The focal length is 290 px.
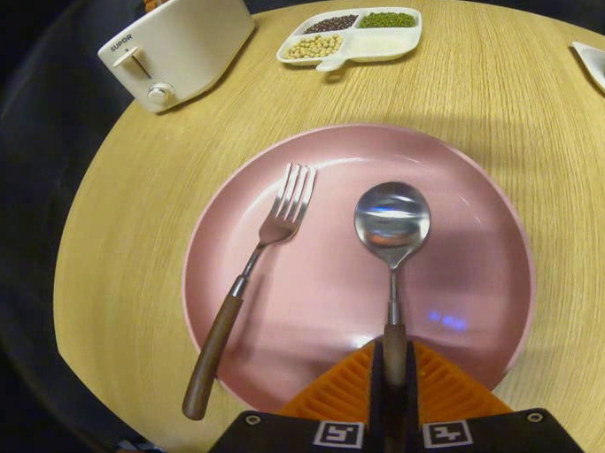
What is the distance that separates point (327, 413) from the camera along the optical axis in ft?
0.266

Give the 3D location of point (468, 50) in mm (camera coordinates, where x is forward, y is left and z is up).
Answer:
(223, -159, 226)

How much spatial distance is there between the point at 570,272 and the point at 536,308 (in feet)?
0.122

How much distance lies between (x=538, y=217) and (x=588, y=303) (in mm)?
75

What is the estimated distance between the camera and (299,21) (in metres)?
0.358

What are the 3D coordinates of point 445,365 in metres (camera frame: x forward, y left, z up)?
(0.101, -0.056, -0.070)

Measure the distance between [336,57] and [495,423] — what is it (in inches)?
12.64

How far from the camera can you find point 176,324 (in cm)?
20.5

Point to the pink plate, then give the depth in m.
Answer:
(477, 192), 0.141 m

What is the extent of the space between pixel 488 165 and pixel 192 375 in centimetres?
24.2

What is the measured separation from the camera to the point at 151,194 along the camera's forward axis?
0.275 m

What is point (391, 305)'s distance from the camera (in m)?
0.144

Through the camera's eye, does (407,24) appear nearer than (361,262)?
No

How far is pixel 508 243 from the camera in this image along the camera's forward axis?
12.5cm

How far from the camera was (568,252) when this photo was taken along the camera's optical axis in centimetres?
12.3

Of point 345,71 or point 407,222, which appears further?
point 345,71

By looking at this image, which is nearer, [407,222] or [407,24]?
[407,222]

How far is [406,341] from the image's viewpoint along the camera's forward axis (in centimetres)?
12.6
